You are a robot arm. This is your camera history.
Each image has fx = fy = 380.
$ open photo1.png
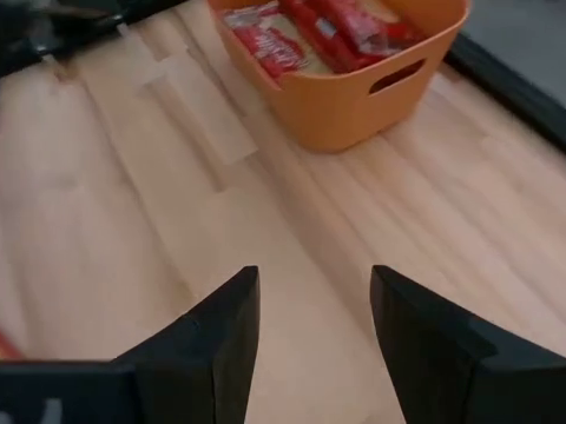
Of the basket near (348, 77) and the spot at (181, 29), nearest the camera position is the basket near (348, 77).
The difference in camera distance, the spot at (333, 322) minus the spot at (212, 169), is -3.5 inches.
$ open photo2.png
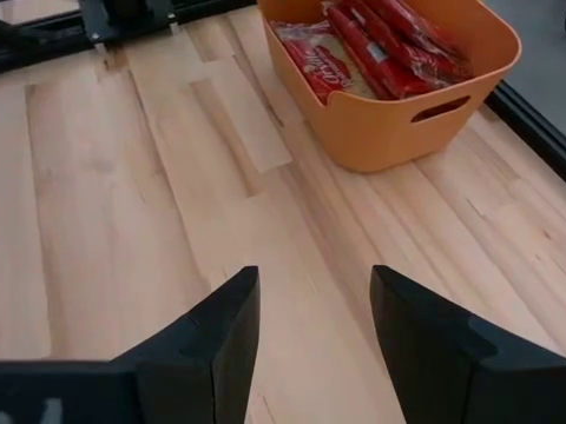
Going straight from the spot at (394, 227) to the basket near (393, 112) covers 4.7 inches.
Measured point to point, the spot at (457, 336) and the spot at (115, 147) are 17.6 inches apart.
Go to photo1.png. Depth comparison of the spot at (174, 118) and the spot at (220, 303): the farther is the spot at (174, 118).
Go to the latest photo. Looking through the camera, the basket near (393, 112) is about 12.3 inches away.
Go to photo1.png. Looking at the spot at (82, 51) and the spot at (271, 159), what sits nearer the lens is the spot at (271, 159).
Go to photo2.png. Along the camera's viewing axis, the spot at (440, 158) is 16.7 inches out.
